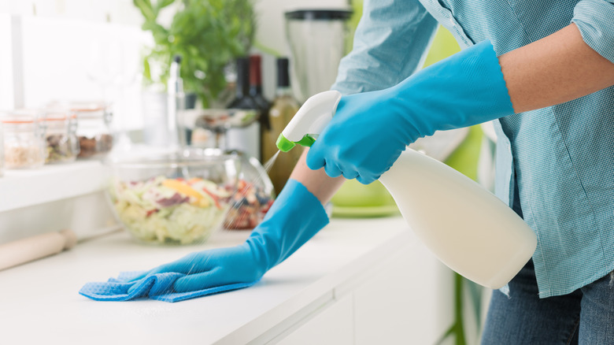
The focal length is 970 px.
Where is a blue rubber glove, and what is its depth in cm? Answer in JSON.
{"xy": [247, 255], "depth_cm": 122.5}
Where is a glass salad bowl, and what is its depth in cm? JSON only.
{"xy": [175, 194], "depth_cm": 140.9}
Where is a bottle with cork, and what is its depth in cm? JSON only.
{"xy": [278, 125], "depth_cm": 178.6}
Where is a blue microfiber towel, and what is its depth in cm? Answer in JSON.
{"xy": [148, 287], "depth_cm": 117.9}
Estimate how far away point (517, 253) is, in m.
1.115
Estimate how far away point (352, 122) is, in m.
1.057
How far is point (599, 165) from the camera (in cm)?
109.9
